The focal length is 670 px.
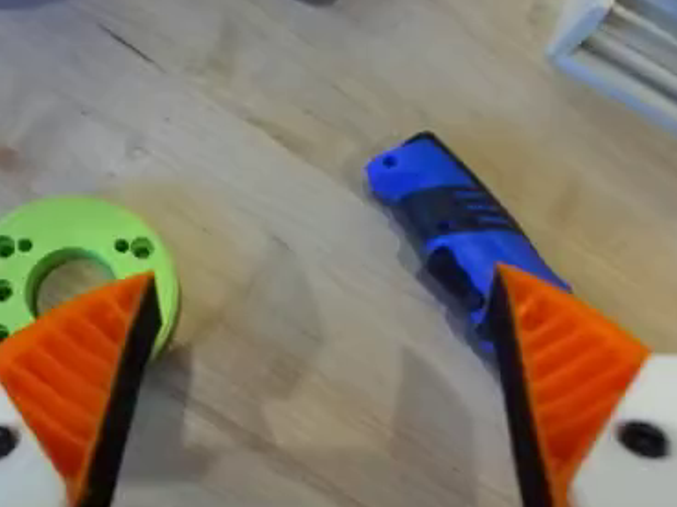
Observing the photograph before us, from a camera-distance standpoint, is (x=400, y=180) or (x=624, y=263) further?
(x=624, y=263)

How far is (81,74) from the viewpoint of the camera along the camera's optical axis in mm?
331

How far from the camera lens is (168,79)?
13.50 inches

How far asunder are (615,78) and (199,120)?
24.8 cm

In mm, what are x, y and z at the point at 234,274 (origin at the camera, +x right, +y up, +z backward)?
(-51, -10, -324)

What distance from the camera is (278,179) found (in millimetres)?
344

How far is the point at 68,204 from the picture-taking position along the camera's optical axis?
0.29 meters

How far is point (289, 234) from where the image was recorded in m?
0.34

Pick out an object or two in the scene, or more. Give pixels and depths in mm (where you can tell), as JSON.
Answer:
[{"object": "screwdriver", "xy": [466, 243], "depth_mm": 324}, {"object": "green ring", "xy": [63, 281]}]

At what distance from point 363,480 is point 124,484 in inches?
4.26

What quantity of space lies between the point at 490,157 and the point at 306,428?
0.18m

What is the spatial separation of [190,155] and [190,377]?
0.363 feet

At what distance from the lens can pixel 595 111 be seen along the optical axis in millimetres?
412

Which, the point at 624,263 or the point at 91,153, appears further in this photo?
the point at 624,263

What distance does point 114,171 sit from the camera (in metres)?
0.32

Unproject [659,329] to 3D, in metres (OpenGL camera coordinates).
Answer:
(0.178, -0.043, -0.382)

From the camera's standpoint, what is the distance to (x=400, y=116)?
37.4cm

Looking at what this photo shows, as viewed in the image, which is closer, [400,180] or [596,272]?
[400,180]
